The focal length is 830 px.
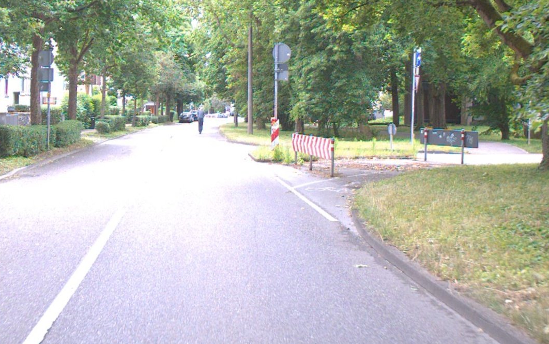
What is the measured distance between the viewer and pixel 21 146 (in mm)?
24020

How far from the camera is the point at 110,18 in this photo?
32.1m

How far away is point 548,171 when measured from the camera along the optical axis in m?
18.0

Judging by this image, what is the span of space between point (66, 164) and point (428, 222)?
1601 centimetres

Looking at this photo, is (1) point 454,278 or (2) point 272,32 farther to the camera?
(2) point 272,32

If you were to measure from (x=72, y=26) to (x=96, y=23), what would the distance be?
293 centimetres

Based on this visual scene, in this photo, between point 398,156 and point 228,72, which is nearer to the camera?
point 398,156

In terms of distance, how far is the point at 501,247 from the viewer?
8.44m

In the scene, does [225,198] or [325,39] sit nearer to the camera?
[225,198]

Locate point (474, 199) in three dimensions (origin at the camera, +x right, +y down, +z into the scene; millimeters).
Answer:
(2963, 375, 12752)

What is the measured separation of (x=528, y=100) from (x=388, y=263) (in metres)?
2.65

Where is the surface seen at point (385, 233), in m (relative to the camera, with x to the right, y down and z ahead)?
(1.31, 0.69, 10.12)

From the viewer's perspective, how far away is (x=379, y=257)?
9364 mm

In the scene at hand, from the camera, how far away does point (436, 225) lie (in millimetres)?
10153

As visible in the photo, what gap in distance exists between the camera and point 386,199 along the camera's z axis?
516 inches

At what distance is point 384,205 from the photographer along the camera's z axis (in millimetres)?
12297

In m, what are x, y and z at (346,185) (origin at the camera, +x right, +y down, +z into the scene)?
(1.59, 0.28, 18.89)

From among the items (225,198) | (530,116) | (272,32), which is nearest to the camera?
(530,116)

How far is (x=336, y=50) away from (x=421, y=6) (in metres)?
16.3

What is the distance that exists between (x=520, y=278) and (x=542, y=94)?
351cm

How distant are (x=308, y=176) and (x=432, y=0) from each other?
5111mm

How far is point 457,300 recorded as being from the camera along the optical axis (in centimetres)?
709

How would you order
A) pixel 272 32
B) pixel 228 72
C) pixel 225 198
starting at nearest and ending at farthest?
pixel 225 198, pixel 272 32, pixel 228 72
